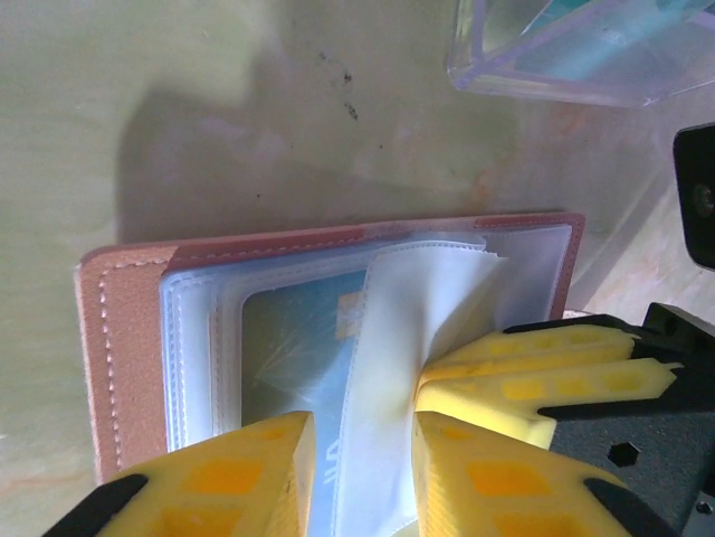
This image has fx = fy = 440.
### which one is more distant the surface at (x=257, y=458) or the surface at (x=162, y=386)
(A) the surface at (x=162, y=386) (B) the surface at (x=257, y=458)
A

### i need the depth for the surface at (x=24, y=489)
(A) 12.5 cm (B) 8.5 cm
B

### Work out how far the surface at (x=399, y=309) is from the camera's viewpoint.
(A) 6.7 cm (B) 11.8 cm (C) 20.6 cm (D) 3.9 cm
B

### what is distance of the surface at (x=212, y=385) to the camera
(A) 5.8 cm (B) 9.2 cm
B

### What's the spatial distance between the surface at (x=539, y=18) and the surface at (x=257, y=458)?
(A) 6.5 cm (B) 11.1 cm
B

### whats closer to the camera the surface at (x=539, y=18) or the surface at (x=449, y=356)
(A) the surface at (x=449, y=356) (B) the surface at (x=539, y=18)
B

